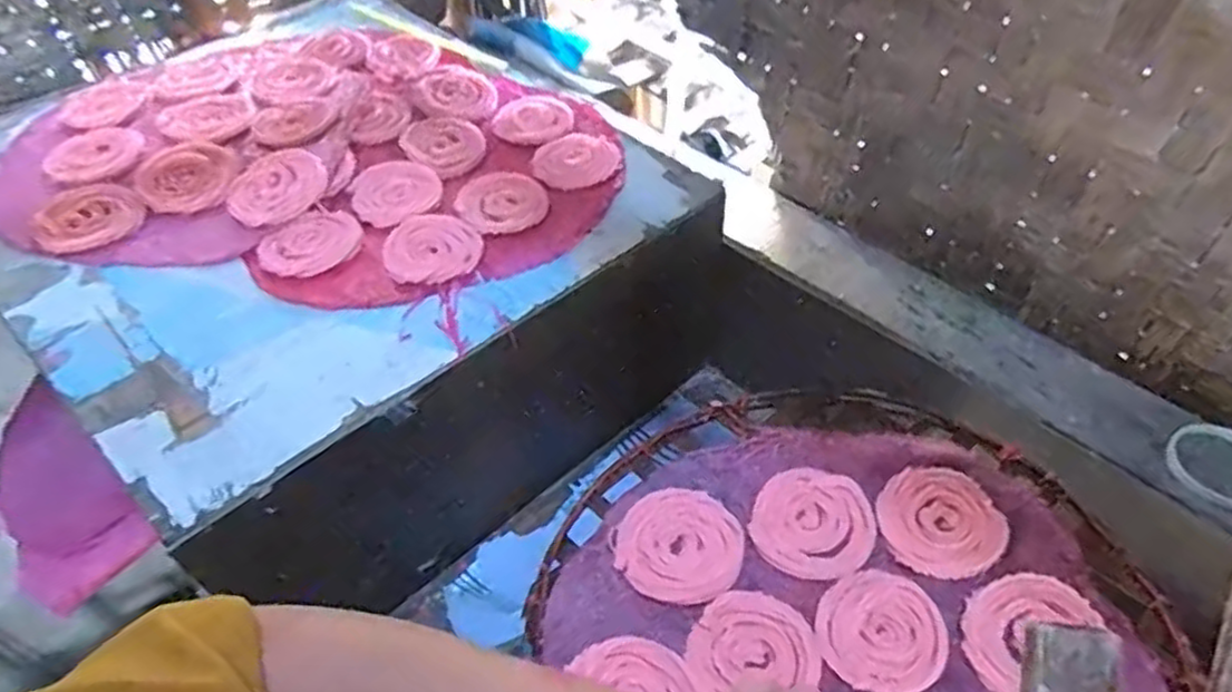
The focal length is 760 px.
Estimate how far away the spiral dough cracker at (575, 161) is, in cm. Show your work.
Edge pixels: (531, 173), (620, 151)
True size ≈ 8.6 cm
Apparent size = √((620 - 531)² + (173 - 151)²) = 92 px
Depth = focal length · true size / apparent size = 760 · 8.6 / 92 = 71.0 cm
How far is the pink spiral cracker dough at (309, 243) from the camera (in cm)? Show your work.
Edge pixels: (262, 270), (355, 216)
True size ≈ 9.0 cm
Apparent size = √((355 - 262)² + (270 - 216)²) = 108 px
Depth = focal length · true size / apparent size = 760 · 9.0 / 108 = 63.3 cm
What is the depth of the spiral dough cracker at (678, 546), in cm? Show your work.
Edge pixels: (611, 546), (745, 546)
True size ≈ 8.7 cm
Apparent size = 745 - 611 = 134 px
Depth = focal length · true size / apparent size = 760 · 8.7 / 134 = 49.3 cm
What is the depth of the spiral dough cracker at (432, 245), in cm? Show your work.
Edge pixels: (381, 250), (484, 250)
True size ≈ 8.6 cm
Apparent size = 484 - 381 = 103 px
Depth = focal length · true size / apparent size = 760 · 8.6 / 103 = 63.5 cm
